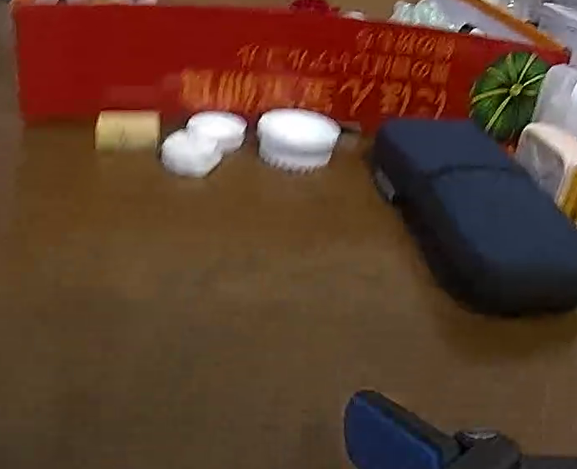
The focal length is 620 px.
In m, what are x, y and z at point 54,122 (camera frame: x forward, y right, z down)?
(0.319, -0.126, -0.063)

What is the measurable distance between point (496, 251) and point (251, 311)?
0.095 meters

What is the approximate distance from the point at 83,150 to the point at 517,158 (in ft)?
0.742

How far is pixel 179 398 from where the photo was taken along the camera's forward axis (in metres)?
0.176

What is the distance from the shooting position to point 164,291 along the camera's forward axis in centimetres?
21.6

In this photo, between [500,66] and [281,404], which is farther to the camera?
[500,66]

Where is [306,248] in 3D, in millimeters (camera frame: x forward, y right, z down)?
(252, 7, 6)

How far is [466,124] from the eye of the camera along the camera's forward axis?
323 millimetres

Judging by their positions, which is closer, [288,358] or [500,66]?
[288,358]

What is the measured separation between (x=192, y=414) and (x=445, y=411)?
0.262ft

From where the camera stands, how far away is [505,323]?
0.230 meters

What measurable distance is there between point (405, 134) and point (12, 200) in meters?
0.190

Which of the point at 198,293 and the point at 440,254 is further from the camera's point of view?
the point at 440,254

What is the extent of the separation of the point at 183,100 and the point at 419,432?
250 millimetres

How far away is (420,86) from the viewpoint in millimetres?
343

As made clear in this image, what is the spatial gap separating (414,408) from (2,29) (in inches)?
18.54

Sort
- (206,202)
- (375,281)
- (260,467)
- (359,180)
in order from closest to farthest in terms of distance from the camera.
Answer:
(260,467) < (375,281) < (206,202) < (359,180)

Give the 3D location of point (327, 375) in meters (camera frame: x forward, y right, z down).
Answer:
(0.194, 0.013, 0.044)

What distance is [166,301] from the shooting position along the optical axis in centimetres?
21.2

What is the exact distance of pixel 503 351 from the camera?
0.216 meters

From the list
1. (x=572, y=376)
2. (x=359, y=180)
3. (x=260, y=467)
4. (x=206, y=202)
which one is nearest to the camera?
(x=260, y=467)

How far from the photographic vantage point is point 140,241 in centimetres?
23.8

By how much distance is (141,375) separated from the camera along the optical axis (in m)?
0.181
